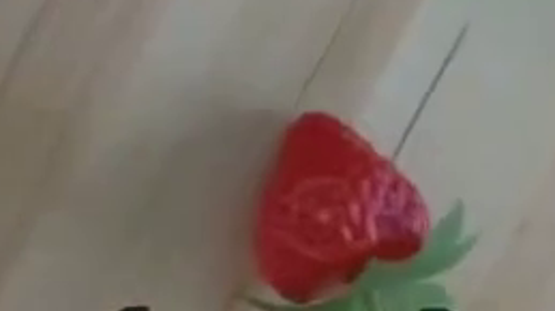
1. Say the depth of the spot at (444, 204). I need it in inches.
5.9 inches
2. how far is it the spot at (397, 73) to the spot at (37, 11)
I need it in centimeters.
7.3 centimeters
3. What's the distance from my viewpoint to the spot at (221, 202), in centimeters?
13.9 centimeters
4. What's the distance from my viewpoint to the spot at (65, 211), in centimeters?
13.1 centimeters
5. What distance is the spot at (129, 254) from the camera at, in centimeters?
13.4 centimeters
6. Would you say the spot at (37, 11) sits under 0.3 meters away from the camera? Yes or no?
yes
